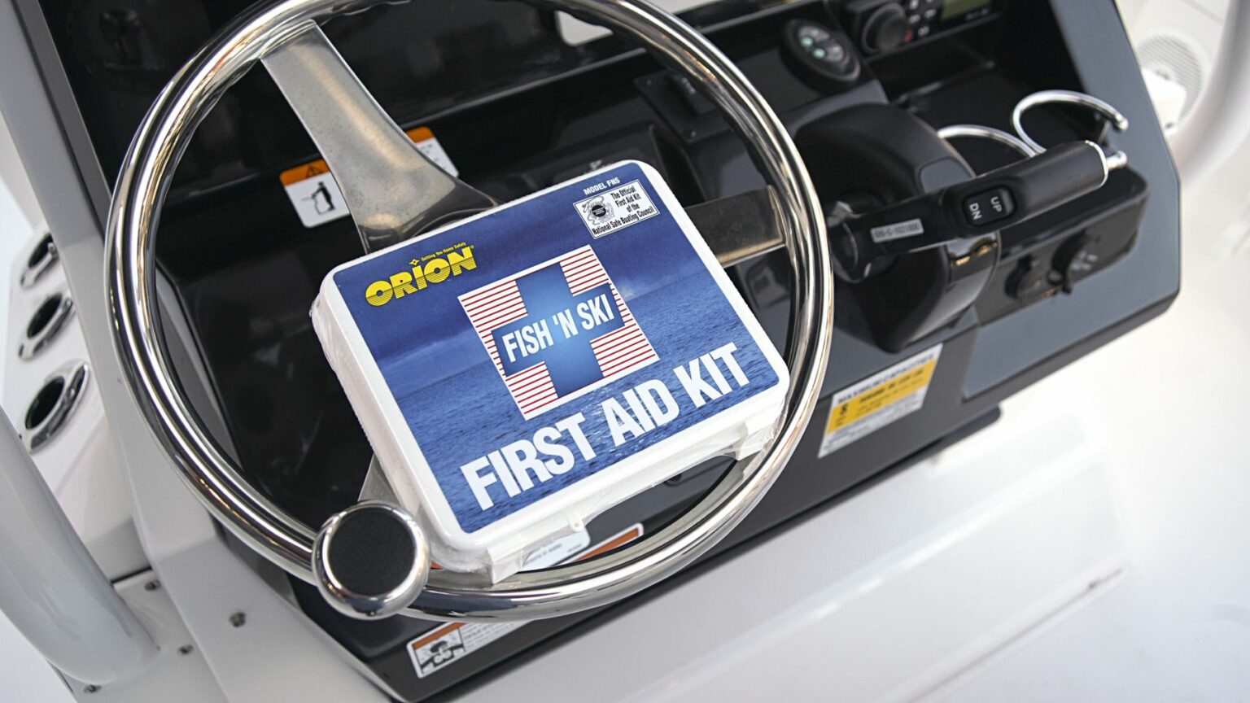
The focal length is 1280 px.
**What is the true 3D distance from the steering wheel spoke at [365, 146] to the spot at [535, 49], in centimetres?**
My estimate is 22.7 cm.

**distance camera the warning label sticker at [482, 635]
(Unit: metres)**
It's 0.787 m away.

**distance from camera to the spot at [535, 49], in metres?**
It's roughly 0.819 m from the lens.

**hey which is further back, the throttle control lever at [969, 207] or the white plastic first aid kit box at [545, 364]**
The farther one is the throttle control lever.

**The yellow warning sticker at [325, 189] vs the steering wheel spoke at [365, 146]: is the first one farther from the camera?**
Yes

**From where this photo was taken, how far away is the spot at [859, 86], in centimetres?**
Estimated at 86.8 cm.

